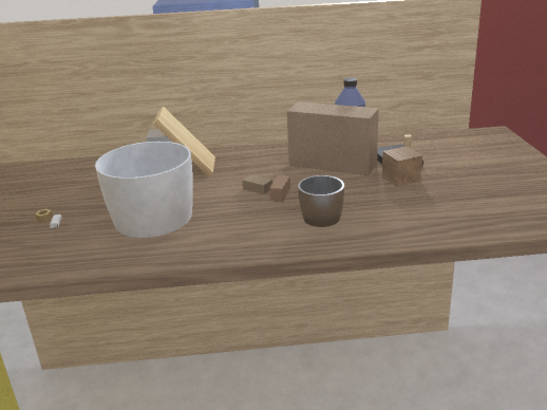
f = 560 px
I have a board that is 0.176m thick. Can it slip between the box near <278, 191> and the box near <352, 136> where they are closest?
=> no
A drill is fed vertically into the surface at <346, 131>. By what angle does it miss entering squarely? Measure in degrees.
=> 90
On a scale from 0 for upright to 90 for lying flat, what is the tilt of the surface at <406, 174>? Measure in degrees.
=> 0
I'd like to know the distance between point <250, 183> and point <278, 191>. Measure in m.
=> 0.077
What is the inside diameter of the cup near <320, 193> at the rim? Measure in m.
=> 0.077
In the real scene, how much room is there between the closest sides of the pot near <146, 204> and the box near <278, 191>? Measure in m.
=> 0.150
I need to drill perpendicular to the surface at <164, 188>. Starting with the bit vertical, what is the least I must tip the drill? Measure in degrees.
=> 87
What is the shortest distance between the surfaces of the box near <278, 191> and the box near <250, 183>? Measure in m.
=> 0.010
